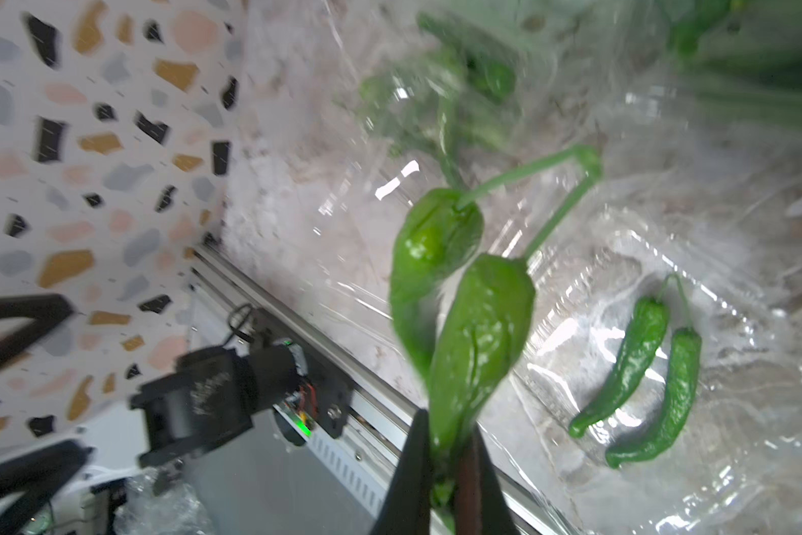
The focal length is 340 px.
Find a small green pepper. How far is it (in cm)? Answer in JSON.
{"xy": [651, 315], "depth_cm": 20.7}
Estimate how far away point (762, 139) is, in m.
0.19
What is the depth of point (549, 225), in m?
0.26
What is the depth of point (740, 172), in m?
0.20
